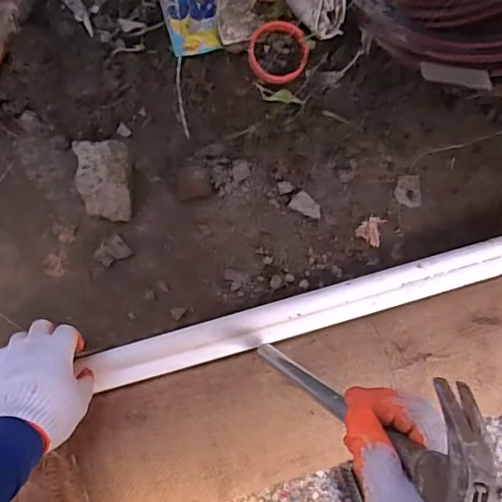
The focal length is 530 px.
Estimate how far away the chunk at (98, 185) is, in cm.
67.6
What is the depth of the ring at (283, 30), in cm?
68.3
